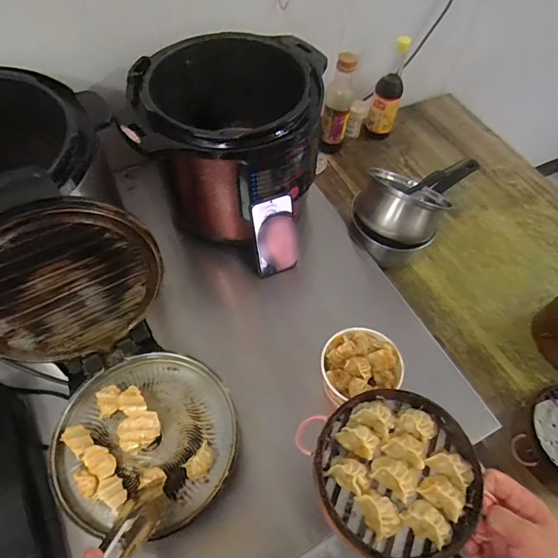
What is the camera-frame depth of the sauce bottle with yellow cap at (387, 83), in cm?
101.7
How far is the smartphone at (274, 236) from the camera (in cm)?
74.4
